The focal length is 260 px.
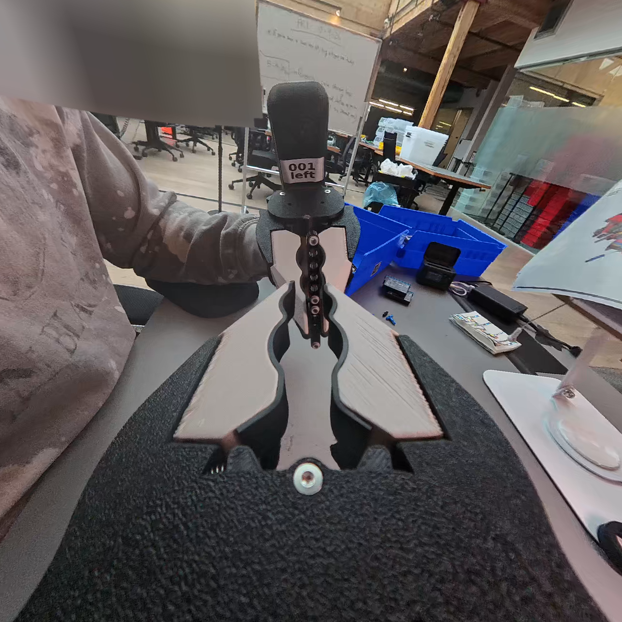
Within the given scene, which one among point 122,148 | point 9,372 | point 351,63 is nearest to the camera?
point 9,372

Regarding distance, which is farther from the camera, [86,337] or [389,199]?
[389,199]

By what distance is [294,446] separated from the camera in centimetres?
25.8

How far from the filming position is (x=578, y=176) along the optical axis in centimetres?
361.3

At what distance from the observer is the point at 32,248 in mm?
206

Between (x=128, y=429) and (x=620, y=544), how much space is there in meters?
0.40

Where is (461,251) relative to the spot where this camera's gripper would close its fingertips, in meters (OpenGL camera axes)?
(0.389, 0.139, -0.522)

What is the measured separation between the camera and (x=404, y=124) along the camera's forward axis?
4.62m

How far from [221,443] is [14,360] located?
213 millimetres

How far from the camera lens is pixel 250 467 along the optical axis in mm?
56

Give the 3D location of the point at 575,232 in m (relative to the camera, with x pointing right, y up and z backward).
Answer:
(0.347, 0.103, -0.342)

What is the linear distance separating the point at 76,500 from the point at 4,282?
0.17 metres

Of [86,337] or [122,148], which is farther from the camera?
[122,148]

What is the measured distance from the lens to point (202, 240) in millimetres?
341

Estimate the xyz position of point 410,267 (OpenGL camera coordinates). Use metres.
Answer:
(0.264, 0.116, -0.689)

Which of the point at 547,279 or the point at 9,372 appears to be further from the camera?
the point at 547,279

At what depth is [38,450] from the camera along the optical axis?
19.5 centimetres

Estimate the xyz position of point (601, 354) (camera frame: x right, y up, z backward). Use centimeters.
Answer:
(213.3, -32.0, -191.7)

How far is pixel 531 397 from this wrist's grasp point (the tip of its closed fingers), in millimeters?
417

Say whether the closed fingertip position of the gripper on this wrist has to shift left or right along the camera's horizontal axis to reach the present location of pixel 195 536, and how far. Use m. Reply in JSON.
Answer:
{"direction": "left", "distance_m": 0.020}

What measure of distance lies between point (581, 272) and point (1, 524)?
1.812ft

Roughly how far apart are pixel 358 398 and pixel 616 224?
0.42m

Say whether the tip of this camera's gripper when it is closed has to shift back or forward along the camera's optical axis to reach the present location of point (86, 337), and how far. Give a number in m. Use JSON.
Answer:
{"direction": "forward", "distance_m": 0.084}

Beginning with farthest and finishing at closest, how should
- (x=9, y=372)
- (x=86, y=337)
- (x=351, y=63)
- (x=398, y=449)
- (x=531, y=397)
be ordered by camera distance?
(x=351, y=63) → (x=531, y=397) → (x=86, y=337) → (x=9, y=372) → (x=398, y=449)

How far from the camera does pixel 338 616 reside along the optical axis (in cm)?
3.7

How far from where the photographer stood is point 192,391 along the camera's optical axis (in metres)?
0.07

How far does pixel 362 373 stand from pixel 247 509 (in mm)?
46
